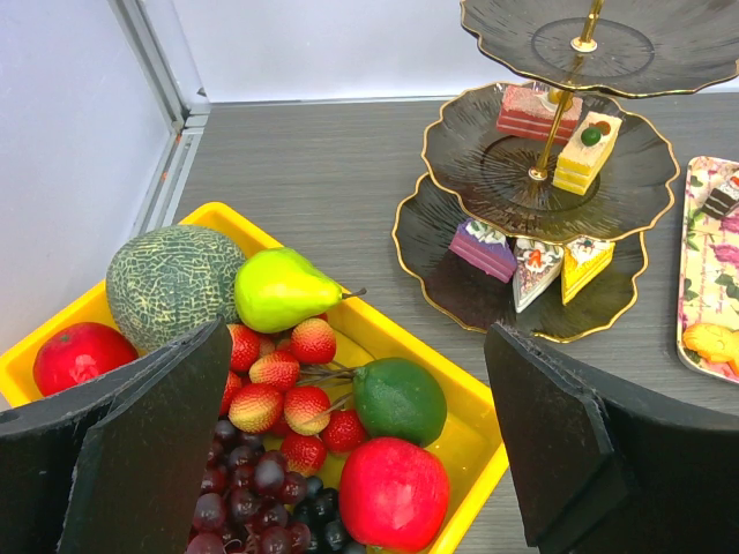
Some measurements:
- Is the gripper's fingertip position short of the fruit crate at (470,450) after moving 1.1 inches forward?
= yes
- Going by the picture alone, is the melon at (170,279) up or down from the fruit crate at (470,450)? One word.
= up
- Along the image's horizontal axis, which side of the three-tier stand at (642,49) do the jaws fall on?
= left
